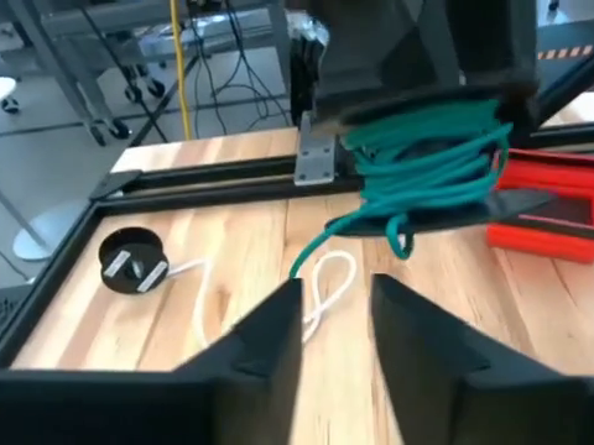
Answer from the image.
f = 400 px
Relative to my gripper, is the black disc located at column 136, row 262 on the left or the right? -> left
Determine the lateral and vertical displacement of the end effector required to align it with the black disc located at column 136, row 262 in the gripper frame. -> 7.3 inches left, then 4.9 inches down
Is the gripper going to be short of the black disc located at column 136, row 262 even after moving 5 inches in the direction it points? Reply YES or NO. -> YES
